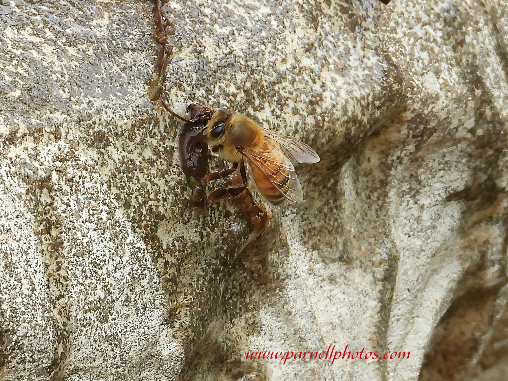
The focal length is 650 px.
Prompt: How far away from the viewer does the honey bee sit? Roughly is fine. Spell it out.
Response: Seven centimetres.

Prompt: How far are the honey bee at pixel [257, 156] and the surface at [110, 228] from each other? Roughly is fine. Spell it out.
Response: Two centimetres.

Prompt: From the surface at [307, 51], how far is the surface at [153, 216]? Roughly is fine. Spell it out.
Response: Three centimetres.

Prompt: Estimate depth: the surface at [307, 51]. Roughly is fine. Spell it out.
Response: Eight centimetres.

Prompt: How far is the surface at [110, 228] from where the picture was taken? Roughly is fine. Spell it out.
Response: Seven centimetres.

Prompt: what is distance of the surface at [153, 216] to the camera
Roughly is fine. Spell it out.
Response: Seven centimetres.

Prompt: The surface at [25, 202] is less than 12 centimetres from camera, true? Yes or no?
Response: Yes.

